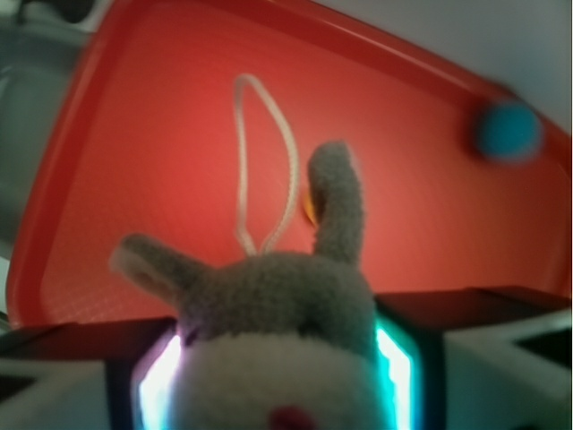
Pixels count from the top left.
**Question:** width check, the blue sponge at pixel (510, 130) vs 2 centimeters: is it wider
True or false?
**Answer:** true

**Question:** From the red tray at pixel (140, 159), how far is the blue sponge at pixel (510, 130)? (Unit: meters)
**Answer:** 0.245 meters

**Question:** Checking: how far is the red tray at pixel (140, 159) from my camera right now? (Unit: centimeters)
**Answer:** 19.9 centimeters

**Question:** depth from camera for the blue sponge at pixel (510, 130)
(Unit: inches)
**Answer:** 7.0 inches

